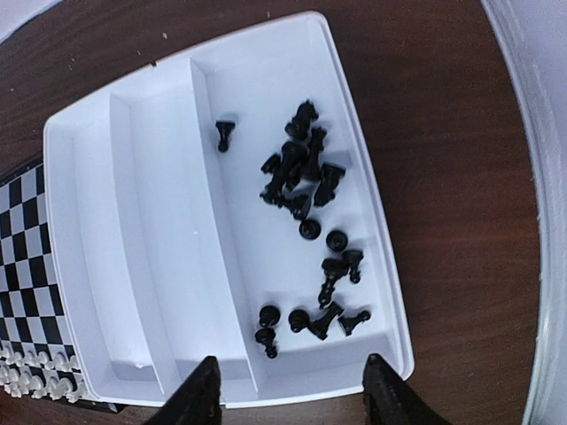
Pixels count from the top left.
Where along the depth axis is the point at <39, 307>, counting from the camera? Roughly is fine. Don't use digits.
Twenty-four centimetres.

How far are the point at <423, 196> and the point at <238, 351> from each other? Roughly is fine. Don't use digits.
Nineteen centimetres.

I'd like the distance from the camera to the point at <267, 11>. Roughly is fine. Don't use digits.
Twenty-four centimetres.

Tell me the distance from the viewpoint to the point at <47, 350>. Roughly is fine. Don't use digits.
Twenty-three centimetres.

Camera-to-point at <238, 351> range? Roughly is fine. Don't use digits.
Twenty-two centimetres.

